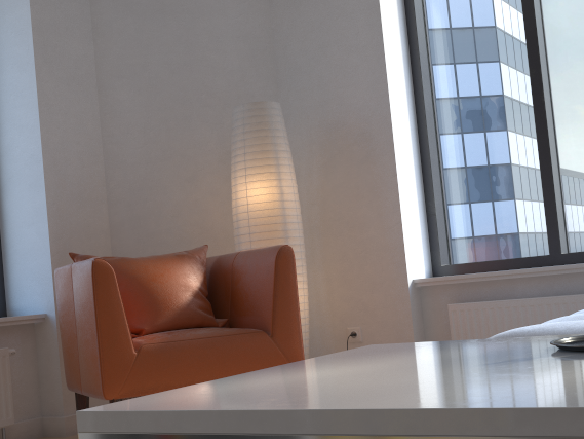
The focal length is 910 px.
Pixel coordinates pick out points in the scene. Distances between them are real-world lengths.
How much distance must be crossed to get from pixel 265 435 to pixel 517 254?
12.6 feet

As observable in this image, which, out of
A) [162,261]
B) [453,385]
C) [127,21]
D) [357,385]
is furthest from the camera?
[127,21]

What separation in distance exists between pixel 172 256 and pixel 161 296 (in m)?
0.28

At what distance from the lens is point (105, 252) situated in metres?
4.71

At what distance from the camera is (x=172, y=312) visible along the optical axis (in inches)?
149

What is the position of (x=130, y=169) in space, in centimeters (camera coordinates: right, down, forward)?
(-86, -27, 483)

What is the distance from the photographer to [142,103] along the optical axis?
4874 millimetres

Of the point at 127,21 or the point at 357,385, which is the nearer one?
the point at 357,385

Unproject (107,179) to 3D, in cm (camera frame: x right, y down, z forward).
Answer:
(-98, -21, 479)

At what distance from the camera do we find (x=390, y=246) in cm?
473

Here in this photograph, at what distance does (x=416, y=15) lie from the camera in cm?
507

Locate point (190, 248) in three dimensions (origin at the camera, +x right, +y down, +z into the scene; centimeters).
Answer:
(-55, 15, 486)

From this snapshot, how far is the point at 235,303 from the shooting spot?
399cm

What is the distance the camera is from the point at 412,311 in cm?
468

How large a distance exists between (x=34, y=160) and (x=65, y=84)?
17.7 inches

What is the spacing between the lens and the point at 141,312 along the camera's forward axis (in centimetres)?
376

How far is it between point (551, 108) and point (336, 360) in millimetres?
3228

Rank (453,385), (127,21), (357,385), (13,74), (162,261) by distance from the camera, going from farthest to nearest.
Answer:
(127,21), (13,74), (162,261), (357,385), (453,385)

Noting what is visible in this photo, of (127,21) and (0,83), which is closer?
(0,83)

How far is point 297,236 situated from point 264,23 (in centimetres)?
133

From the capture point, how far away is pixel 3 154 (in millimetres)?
4536

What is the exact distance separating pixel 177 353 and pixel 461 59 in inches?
98.0

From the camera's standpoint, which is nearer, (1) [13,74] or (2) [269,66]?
(1) [13,74]
